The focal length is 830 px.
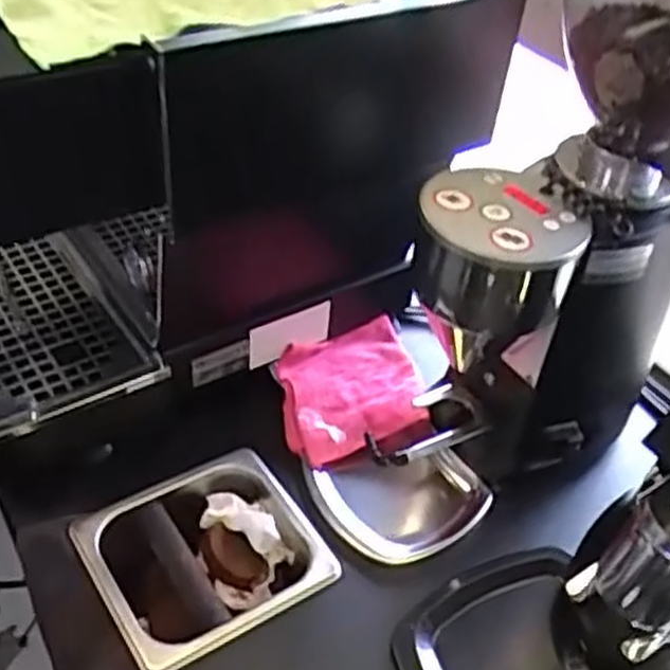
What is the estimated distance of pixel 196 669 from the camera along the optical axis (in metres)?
0.620

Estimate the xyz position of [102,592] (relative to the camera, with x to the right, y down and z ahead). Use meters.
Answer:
(-0.181, 0.200, 0.642)

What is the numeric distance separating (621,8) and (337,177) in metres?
0.260

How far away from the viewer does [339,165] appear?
0.719 meters

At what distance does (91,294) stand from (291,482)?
26.1 centimetres

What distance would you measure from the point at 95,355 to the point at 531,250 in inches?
15.22

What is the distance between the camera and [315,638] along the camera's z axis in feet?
2.128

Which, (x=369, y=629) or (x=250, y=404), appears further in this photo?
(x=250, y=404)

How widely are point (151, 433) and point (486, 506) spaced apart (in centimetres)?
32.1

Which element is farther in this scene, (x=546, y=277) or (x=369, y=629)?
(x=369, y=629)

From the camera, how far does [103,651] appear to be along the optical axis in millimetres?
611

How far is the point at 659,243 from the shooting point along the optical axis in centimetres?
62.7

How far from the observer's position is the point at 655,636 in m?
0.524

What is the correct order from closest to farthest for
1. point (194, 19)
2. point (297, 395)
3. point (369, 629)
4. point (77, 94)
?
point (77, 94) → point (194, 19) → point (369, 629) → point (297, 395)

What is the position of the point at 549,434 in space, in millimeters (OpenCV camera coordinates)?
(191, 89, 728)

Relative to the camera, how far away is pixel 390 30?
0.614 meters

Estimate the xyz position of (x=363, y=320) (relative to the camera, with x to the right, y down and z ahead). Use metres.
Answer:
(0.031, -0.016, 0.892)

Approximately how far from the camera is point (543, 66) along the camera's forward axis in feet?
2.444

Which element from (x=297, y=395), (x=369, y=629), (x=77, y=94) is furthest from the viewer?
(x=297, y=395)

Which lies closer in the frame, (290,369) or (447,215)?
(447,215)

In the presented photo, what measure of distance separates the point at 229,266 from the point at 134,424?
17.2 centimetres

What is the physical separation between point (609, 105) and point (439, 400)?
0.297m

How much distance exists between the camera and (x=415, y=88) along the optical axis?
0.695 m
